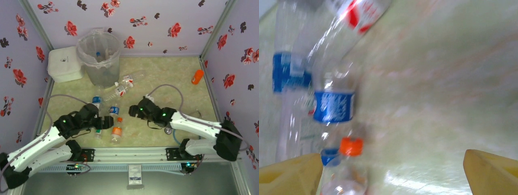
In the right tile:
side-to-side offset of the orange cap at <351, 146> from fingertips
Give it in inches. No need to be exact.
left by 2 inches

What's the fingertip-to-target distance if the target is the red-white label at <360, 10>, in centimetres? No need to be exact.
20 centimetres

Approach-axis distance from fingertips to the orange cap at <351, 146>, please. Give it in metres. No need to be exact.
0.09 metres

